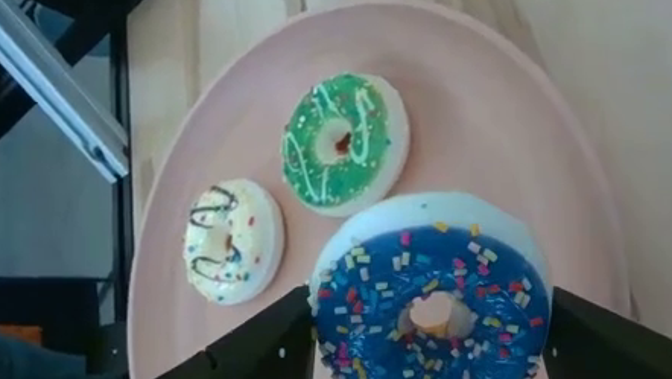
> Is the blue sprinkled donut at column 431, row 305 positioned nearer to the camera than the green donut at column 345, row 142, or farther away from it? Answer with closer or farther.
closer
> which one's closer to the fingertips, the cream donut at column 230, row 241 or the pink plate at column 560, row 186?
pink plate
> To get to the green donut at column 345, row 142, must the pink plate at column 560, row 186 move right or left in the picture?
left
